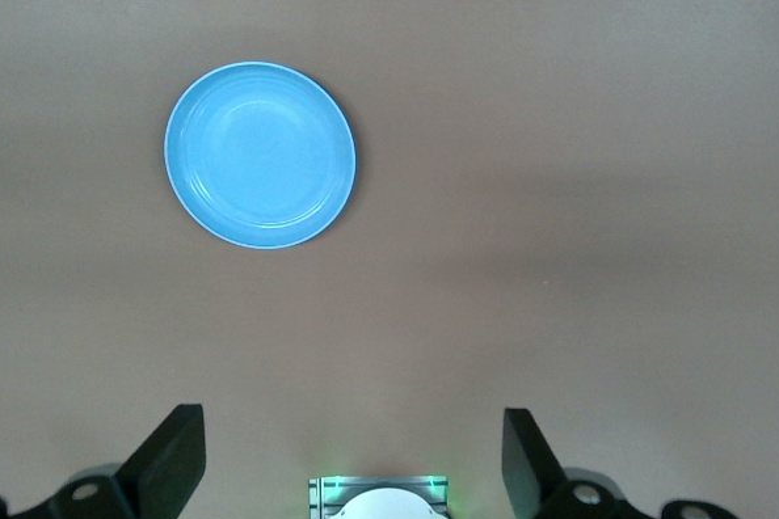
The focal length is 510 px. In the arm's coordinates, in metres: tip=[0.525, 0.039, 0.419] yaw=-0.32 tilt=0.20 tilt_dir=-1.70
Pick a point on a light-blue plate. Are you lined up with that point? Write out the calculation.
Light-blue plate: at (259, 142)
Spot straight below the gripper: (363, 171)
Error right in the image ≈ -0.112 m
Error up in the image ≈ 0.035 m
Image right, in the arm's axes = (cos(yaw), sin(yaw)) = (cos(-0.32), sin(-0.32)) = (0.949, -0.315)
Image up, in the arm's axes = (-sin(yaw), cos(yaw)) = (0.315, 0.949)
Move = error right × image right + error up × image up = -0.112 × (0.949, -0.315) + 0.035 × (0.315, 0.949) = (-0.095, 0.068) m
Goal = tip + move = (0.525, 0.039) + (-0.095, 0.068) = (0.430, 0.107) m
Length of the move = √((-0.095)² + 0.068²) = 0.117 m
Lined up (within 0.02 m)? 0.117 ≥ 0.02, so no
